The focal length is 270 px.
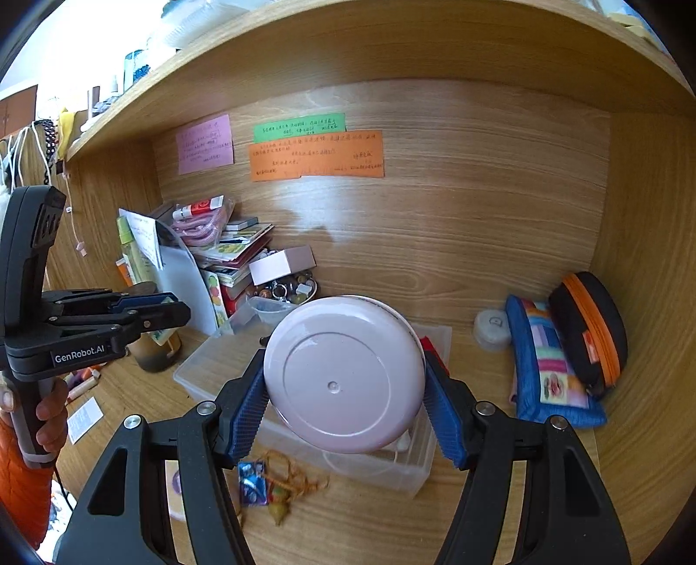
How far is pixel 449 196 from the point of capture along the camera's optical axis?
1.013 ft

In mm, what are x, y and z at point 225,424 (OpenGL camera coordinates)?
(-35, -40, -66)

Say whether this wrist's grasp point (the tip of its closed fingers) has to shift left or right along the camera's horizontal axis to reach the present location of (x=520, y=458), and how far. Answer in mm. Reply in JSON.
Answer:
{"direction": "right", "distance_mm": 52}

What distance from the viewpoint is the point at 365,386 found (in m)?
0.08

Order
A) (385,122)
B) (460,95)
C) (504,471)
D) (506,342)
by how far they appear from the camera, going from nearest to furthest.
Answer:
(504,471) → (460,95) → (385,122) → (506,342)

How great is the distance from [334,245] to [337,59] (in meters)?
0.27

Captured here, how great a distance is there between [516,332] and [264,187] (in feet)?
1.36

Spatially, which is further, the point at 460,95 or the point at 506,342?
the point at 506,342

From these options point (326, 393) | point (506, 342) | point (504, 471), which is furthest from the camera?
point (506, 342)

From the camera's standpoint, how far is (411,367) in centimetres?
8.1

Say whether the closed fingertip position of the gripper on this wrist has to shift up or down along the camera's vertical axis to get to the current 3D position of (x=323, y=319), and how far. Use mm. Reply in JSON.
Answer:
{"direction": "up", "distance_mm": 26}

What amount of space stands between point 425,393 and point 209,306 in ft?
1.20

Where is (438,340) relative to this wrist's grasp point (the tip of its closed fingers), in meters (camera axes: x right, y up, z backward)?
(0.099, -0.019, -0.141)

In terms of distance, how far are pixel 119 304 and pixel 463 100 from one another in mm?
400

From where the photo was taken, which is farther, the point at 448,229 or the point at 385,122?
the point at 448,229

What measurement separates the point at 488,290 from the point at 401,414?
1.092 ft

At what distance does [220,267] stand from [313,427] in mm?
336

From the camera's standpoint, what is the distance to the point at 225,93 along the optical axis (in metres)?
0.23

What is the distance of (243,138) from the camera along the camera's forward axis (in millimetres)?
349

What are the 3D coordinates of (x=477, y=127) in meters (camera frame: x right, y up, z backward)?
(0.159, 0.192, -0.249)

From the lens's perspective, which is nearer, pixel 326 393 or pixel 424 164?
pixel 326 393

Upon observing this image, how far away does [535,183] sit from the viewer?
254mm

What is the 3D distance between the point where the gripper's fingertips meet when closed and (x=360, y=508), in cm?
16.7

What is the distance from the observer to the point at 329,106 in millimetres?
290

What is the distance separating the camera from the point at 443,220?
328 mm

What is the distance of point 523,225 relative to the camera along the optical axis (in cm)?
28.8

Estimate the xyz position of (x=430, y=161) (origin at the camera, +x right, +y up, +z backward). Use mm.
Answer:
(107, 158, -293)
